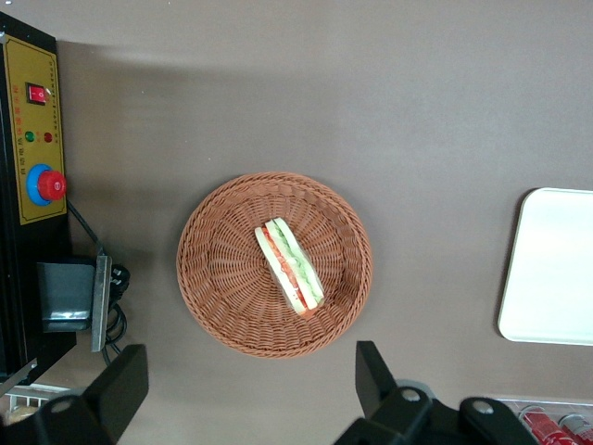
Q1. What's the camera depth reading for the basket near <218, 269> in cm? Tell me briefly.
A1. Roughly 58.2 cm from the viewpoint.

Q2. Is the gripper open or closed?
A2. The gripper is open.

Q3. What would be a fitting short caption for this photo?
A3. Sandwich on a round wicker basket

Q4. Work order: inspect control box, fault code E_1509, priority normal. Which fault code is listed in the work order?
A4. The fault code listed is E_1509.

Q5. Please report the distance between the lens and the sandwich near <289, 267>. In cm, please. Answer in a sentence.
A5. The depth is 49.7 cm.

Q6. what's the real distance the basket near <218, 269> to the sandwich near <289, 267>
In cm, please. Tell me briefly.
A6. Just about 14.6 cm.

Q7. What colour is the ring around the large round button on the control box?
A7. Blue

